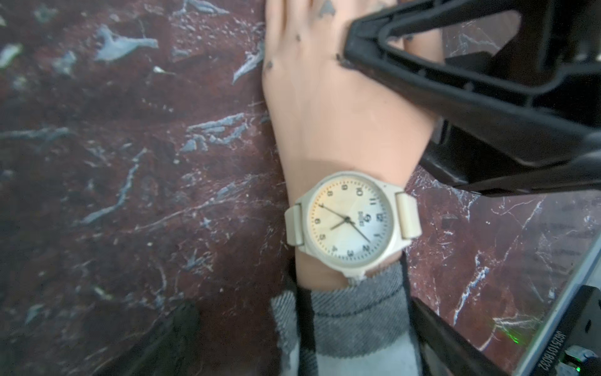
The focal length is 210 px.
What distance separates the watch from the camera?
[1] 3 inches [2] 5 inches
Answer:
1
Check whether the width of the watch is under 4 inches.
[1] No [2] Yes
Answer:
2
